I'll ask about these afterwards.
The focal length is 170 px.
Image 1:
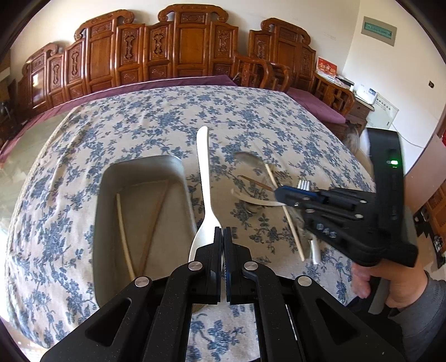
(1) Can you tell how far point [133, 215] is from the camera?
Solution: 227 mm.
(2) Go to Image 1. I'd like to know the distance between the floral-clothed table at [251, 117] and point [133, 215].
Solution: 406 mm.
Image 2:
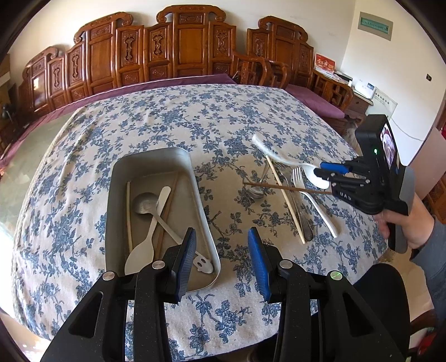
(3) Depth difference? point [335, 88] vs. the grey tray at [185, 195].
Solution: 764 mm.
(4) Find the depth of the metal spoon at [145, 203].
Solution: 247 mm.
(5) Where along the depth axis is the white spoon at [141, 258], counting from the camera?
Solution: 182 mm.
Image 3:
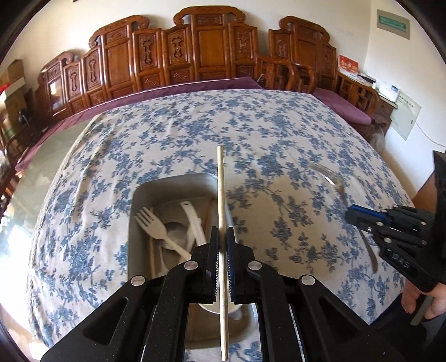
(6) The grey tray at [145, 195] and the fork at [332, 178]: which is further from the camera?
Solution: The fork.
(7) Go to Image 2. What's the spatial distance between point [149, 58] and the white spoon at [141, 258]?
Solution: 1342 mm.
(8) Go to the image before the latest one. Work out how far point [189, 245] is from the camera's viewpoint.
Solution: 102 mm.
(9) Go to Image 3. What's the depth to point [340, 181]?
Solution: 299 mm.
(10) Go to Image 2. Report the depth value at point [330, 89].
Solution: 1075 mm.
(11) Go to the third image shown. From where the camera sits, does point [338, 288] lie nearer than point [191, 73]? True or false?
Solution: True.
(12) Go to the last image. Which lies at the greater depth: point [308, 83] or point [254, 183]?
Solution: Point [308, 83].
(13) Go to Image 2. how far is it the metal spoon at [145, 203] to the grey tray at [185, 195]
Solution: 65 mm.
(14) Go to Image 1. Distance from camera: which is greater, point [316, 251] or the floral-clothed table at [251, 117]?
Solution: The floral-clothed table at [251, 117].
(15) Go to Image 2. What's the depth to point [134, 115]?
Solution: 424 mm.
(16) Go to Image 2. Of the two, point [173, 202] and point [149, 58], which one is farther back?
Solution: Point [149, 58].
